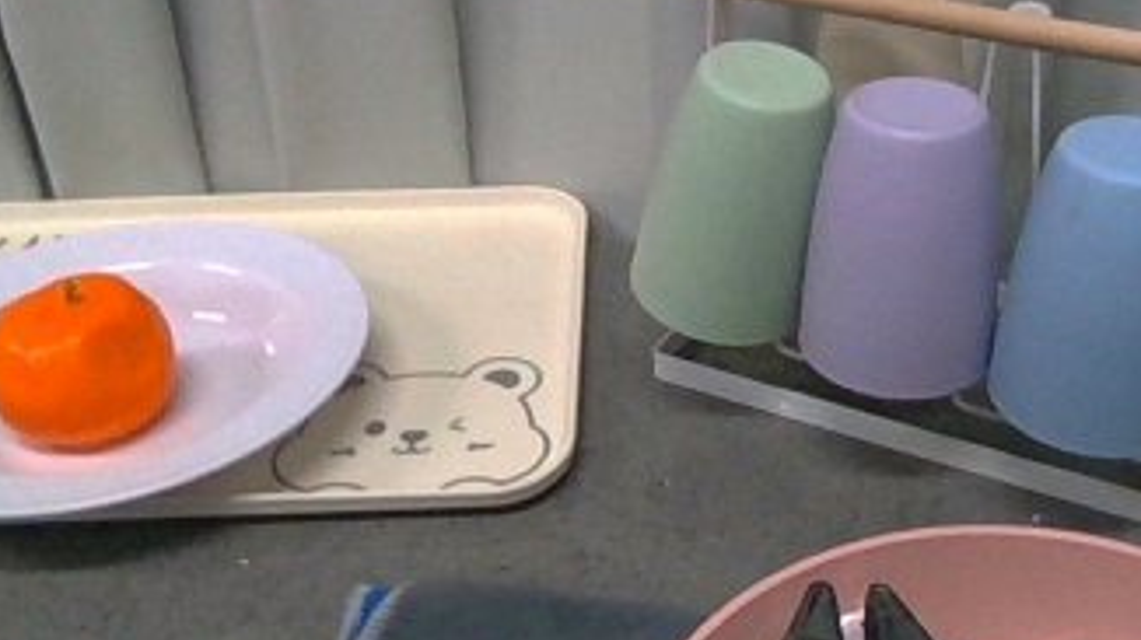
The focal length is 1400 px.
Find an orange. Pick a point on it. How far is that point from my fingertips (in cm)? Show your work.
Where the fingertips would meet: pixel (807, 620), depth ≈ 10.0 cm
Orange: pixel (78, 358), depth ≈ 56.9 cm
Ahead = object depth - fingertip depth = 56.9 - 10.0 = 46.9 cm
Right of the fingertips ≈ -26.2 cm
Down from the fingertips ≈ -0.1 cm
Distance = sqrt(ahead^2 + right^2 + down^2) = sqrt(46.9^2 + (-26.2)^2 + (-0.1)^2) = 53.7 cm
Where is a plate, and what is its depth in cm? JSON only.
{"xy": [264, 309], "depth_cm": 66.8}
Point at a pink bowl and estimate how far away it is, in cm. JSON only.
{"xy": [1020, 596], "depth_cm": 40.1}
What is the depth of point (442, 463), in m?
0.592
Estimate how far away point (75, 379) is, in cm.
56.9
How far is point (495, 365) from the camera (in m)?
0.656
